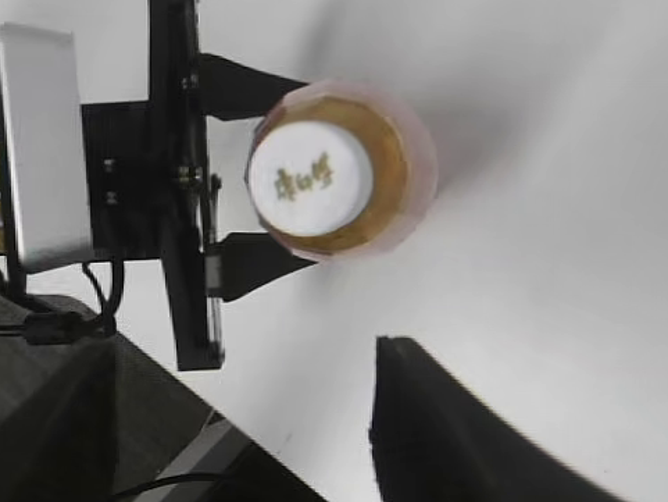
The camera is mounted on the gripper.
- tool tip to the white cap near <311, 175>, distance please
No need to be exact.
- Roughly 8cm
